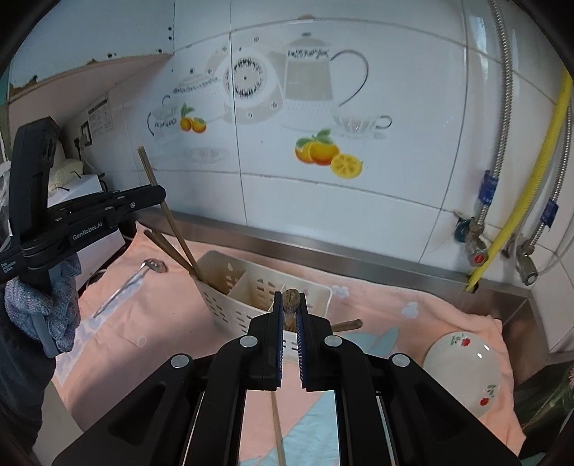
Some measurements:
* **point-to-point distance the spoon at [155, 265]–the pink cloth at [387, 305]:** 513 mm
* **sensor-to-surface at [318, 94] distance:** 240 mm
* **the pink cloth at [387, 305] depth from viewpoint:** 368 mm
